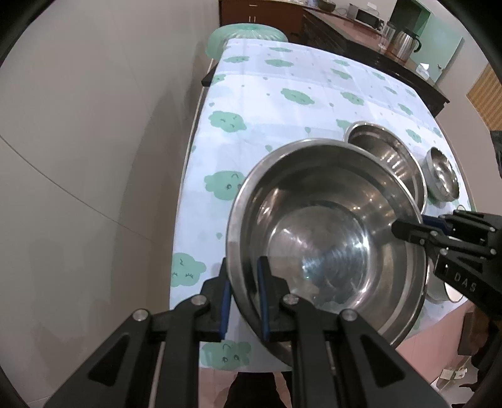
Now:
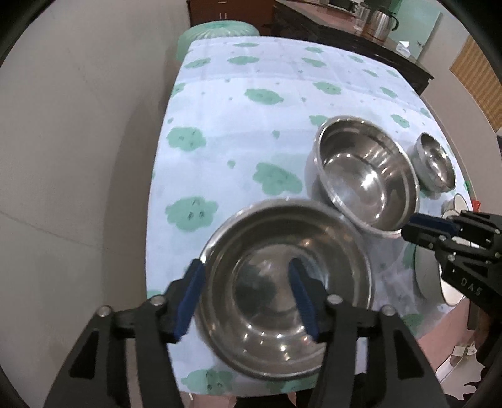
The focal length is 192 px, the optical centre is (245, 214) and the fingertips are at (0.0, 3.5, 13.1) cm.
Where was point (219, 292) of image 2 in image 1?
[254, 250]
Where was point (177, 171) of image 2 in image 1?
[218, 147]
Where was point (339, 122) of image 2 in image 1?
[364, 126]
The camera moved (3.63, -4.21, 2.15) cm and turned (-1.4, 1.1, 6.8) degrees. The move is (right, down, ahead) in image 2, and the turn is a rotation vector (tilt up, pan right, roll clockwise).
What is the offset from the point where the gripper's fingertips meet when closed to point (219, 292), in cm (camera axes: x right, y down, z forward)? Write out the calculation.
Same point in image 1: (254, 250)
Lens distortion: too large to triangulate
Depth ~ 17.7 cm
Right of the camera ~ -2.6 cm
Down from the camera ~ 7.6 cm
Offset = (right, down, depth) - fingertips = (-2.6, 7.6, 17.7) - (0.0, 3.5, 13.1) = (-2.6, 4.1, 4.6) cm
Would closing now pinch that exact spot? no
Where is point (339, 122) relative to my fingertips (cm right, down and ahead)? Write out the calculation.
Same point in image 1: (364, 126)
Lens distortion: too large to triangulate
Depth ~ 22.0 cm
Right of the camera ~ 12.8 cm
Down from the camera ~ -12.7 cm
Offset = (right, down, depth) - fingertips = (12.8, -12.7, 22.0) - (0.0, 3.5, 13.1) = (12.8, -16.2, 8.9) cm
Would closing now pinch that exact spot? no
